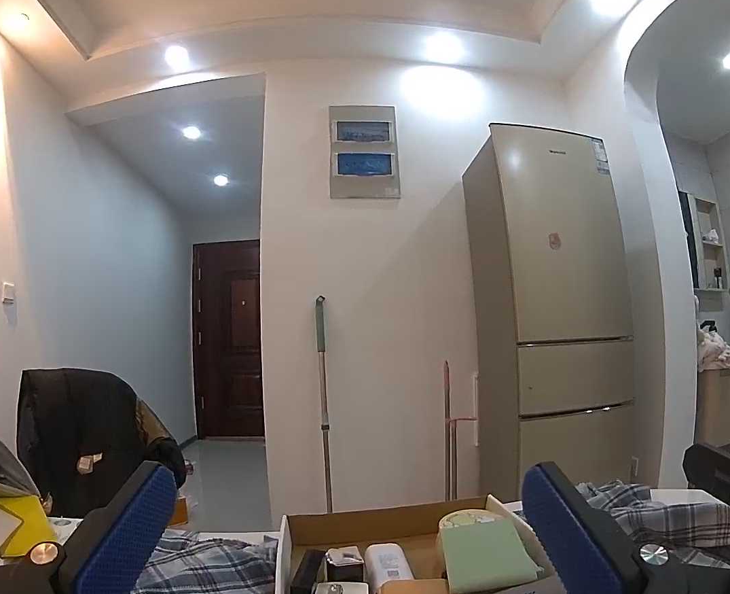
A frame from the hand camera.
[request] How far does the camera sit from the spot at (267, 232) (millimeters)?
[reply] 1844 millimeters
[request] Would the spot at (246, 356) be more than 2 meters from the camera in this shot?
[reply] yep
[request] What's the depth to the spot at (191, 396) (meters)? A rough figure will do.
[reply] 4.13 meters
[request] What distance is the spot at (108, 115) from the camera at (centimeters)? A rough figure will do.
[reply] 205 centimeters
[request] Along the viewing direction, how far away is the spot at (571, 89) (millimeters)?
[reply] 2024 millimeters
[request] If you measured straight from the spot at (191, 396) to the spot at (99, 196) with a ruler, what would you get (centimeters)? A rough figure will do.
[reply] 249 centimeters
